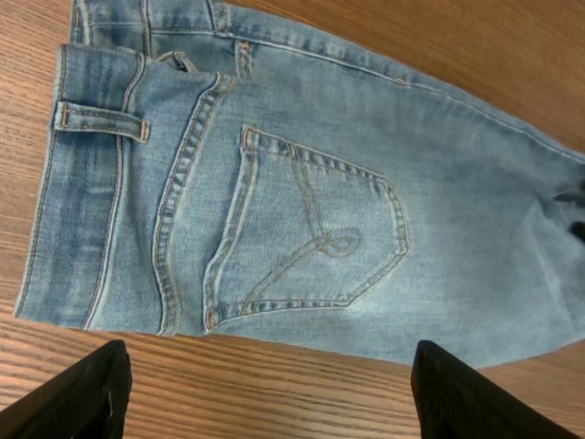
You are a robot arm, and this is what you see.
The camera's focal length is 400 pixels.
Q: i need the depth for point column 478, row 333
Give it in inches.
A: 15.2
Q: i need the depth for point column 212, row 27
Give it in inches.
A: 10.6
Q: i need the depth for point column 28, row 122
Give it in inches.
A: 9.2
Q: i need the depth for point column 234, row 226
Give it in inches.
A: 10.8
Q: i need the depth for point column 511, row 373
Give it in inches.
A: 16.7
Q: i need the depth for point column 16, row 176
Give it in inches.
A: 9.2
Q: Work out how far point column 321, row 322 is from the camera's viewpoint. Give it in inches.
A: 12.6
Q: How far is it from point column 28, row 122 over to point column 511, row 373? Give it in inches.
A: 19.3
